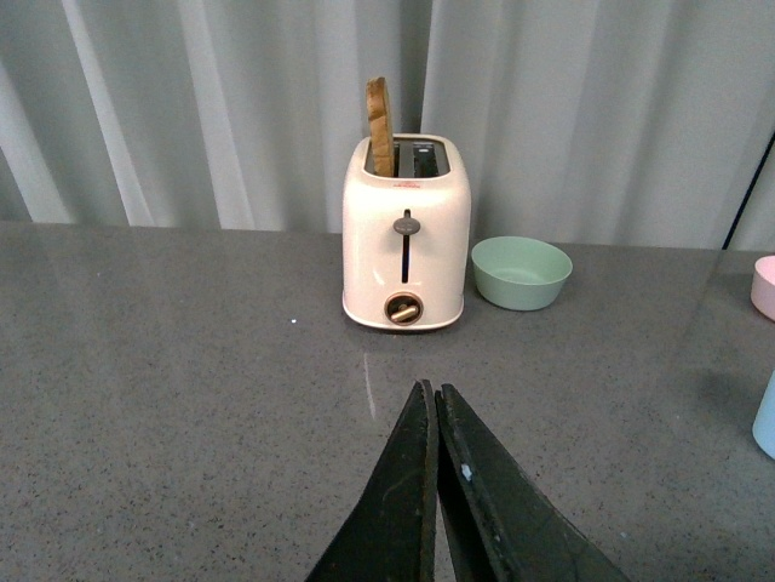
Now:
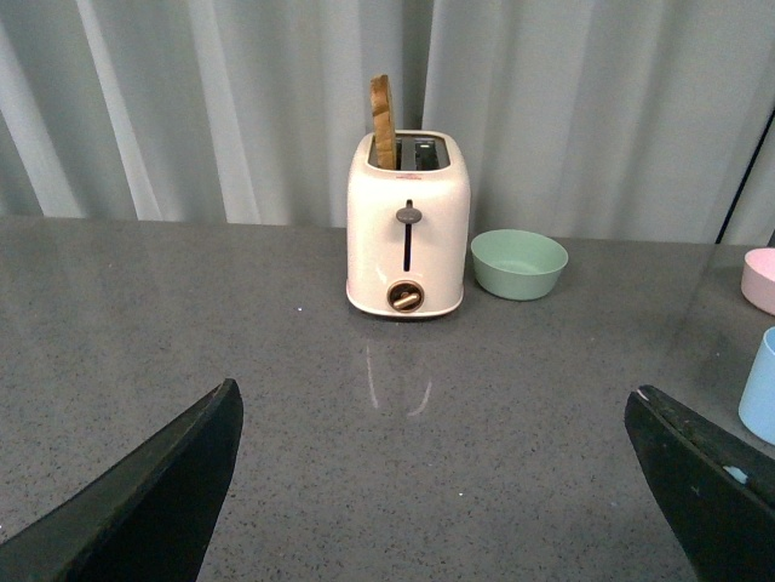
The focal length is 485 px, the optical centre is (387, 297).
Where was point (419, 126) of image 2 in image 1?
[418, 129]
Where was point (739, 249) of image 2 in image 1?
[747, 255]
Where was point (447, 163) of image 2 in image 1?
[446, 169]
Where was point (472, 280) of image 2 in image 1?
[473, 290]
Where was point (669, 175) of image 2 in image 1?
[675, 179]
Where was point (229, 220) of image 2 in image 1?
[222, 224]
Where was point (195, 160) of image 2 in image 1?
[187, 164]
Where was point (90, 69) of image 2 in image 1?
[77, 71]
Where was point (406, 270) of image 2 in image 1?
[404, 282]
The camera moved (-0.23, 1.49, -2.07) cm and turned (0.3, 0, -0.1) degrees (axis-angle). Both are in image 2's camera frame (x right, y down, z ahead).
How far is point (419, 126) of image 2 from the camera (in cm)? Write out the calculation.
In image 1: (418, 129)
Lens distortion: small
With the camera's turn undone = (418, 129) rotated by (-0.3, 0, 0.1) degrees = (418, 132)
Parallax in y = 132 − 126 = 6 px, too small to triangulate
Estimated depth ≈ 69.5 cm
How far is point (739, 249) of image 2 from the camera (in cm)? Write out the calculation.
In image 1: (747, 255)
Lens distortion: small
With the camera's turn undone = (747, 255) rotated by (-0.3, 0, 0.1) degrees = (747, 258)
Parallax in y = 258 − 249 = 9 px, too small to triangulate
Estimated depth ≈ 73.3 cm
